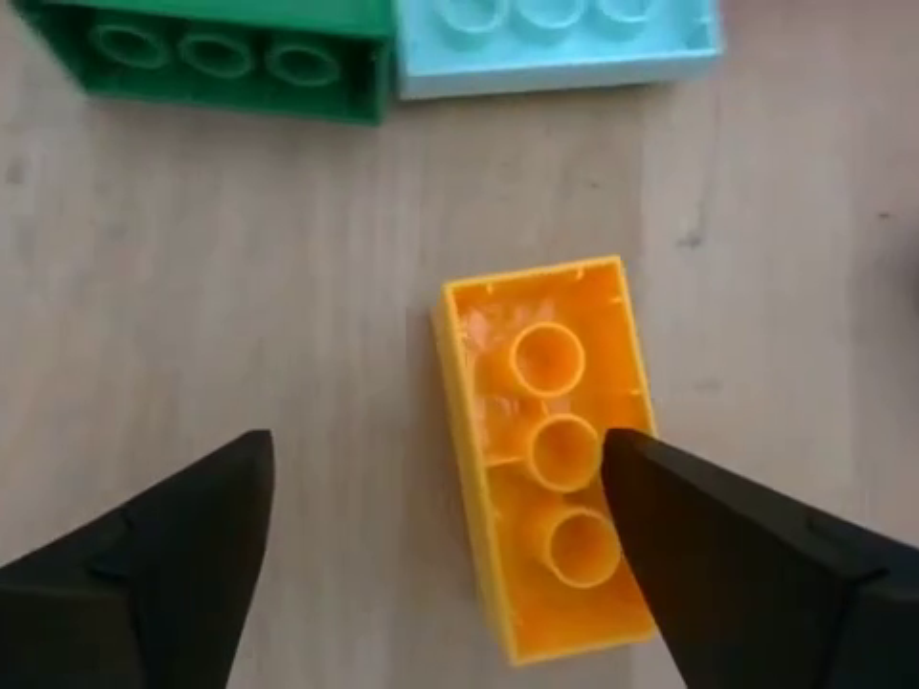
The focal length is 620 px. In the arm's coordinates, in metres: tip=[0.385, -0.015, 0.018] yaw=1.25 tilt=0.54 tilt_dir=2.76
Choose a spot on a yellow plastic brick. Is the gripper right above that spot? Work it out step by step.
Yellow plastic brick: pixel (535, 326)
Going straight down, the gripper lands at: (428, 452)
Offset right in the image ≈ 0.017 m
Offset up in the image ≈ 0.021 m
Image right, in the arm's axes = (cos(yaw), sin(yaw)) = (cos(1.25), sin(1.25)) = (0.315, 0.949)
Image up, in the arm's axes = (-sin(yaw), cos(yaw)) = (-0.949, 0.315)
Move = offset right × image right + offset up × image up = 0.017 × (0.315, 0.949) + 0.021 × (-0.949, 0.315) = (-0.015, 0.023) m
New position = tip + move = (0.385, -0.015) + (-0.015, 0.023) = (0.370, 0.008) m
Length of the move = √((-0.015)² + 0.023²) = 0.027 m
Lined up (within 0.02 m)? 0.027 ≥ 0.02, so no
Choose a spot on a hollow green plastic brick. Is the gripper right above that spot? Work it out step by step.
Hollow green plastic brick: pixel (263, 56)
Going straight down, the gripper lands at: (428, 452)
Offset right in the image ≈ -0.033 m
Offset up in the image ≈ 0.074 m
Image right, in the arm's axes = (cos(yaw), sin(yaw)) = (cos(1.25), sin(1.25)) = (0.315, 0.949)
Image up, in the arm's axes = (-sin(yaw), cos(yaw)) = (-0.949, 0.315)
Move = offset right × image right + offset up × image up = -0.033 × (0.315, 0.949) + 0.074 × (-0.949, 0.315) = (-0.081, -0.008) m
New position = tip + move = (0.385, -0.015) + (-0.081, -0.008) = (0.304, -0.023) m
Length of the move = √((-0.081)² + (-0.008)²) = 0.081 m
Lined up (within 0.02 m)? 0.081 ≥ 0.02, so no
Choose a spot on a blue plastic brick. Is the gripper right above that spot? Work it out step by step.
Blue plastic brick: pixel (483, 46)
Going straight down, the gripper lands at: (428, 452)
Offset right in the image ≈ 0.011 m
Offset up in the image ≈ 0.079 m
Image right, in the arm's axes = (cos(yaw), sin(yaw)) = (cos(1.25), sin(1.25)) = (0.315, 0.949)
Image up, in the arm's axes = (-sin(yaw), cos(yaw)) = (-0.949, 0.315)
Move = offset right × image right + offset up × image up = 0.011 × (0.315, 0.949) + 0.079 × (-0.949, 0.315) = (-0.072, 0.035) m
New position = tip + move = (0.385, -0.015) + (-0.072, 0.035) = (0.313, 0.020) m
Length of the move = √((-0.072)² + 0.035²) = 0.080 m
Lined up (within 0.02 m)? 0.080 ≥ 0.02, so no
